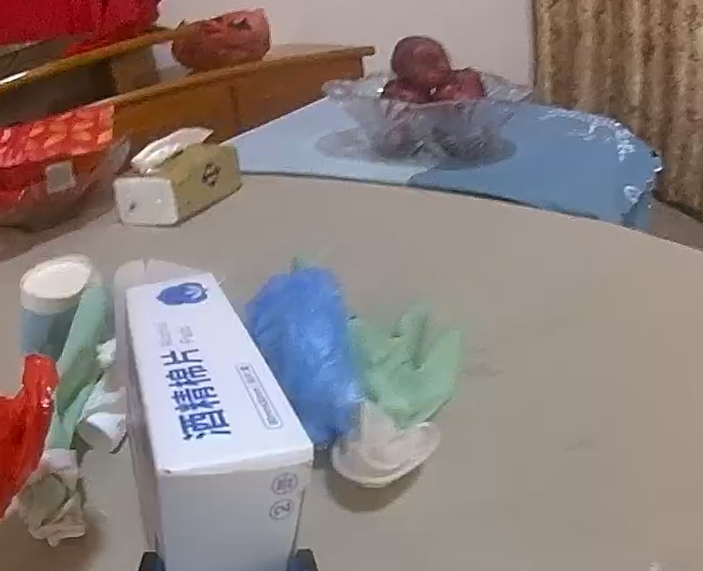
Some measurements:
- the point at x=613, y=372 camera distance: 319 millimetres
- the point at x=78, y=190 camera range: 594 millimetres
- the white wad at x=384, y=449 → the point at x=12, y=291 length: 432 millimetres
